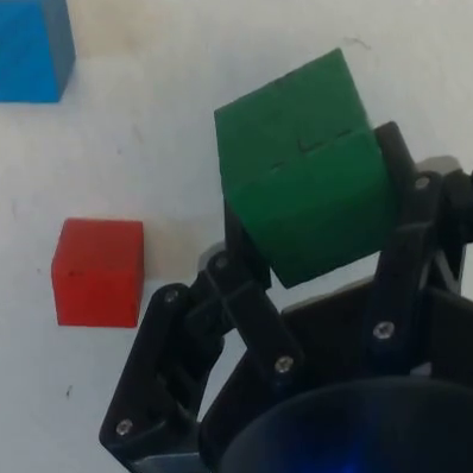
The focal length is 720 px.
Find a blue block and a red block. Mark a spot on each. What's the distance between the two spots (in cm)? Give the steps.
Blue block: at (7, 33), depth ~ 32.9 cm
Red block: at (96, 270), depth ~ 42.4 cm
Gap in the image plane ~ 10.7 cm
Depth gap = 42.4 - 32.9 = 9.5 cm
Distance = sqrt(gap in the image plane**2 + depth gap**2) = sqrt(10.7**2 + 9.5**2) = 14.3 cm
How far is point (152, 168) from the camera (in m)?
0.434
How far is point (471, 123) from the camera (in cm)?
41.0
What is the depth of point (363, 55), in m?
0.386
